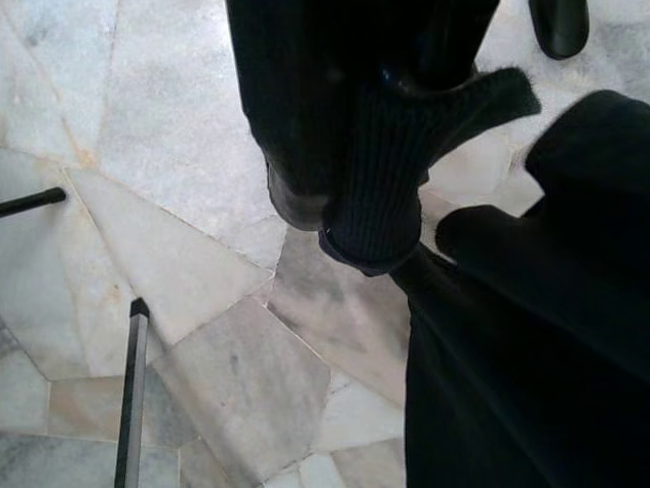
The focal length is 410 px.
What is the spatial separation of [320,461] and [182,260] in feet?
1.455

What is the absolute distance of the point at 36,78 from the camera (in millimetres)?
629

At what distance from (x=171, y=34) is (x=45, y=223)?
1.199ft

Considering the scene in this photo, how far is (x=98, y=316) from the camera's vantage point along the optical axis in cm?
70.4

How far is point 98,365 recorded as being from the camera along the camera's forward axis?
2.381ft

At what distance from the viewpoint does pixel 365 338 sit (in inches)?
27.21

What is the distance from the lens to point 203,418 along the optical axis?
739 millimetres

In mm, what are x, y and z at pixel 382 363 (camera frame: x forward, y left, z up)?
(701, -97, -203)

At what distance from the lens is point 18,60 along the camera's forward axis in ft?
2.053

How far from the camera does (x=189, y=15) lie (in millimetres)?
601

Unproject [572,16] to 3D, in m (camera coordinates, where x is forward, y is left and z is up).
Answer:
(0.557, -0.333, 0.306)

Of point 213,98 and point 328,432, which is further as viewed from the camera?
point 328,432

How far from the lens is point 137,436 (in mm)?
549

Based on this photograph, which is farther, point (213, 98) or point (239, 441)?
point (239, 441)

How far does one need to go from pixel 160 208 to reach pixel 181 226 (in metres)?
0.043

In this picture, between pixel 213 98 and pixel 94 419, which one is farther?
pixel 94 419

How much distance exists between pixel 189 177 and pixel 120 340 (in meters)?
0.314

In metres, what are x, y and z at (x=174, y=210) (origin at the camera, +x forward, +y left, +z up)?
(0.657, 0.241, 0.054)

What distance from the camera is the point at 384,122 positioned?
0.090m

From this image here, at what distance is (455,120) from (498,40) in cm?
60.1

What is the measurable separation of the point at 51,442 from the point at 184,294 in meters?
0.409
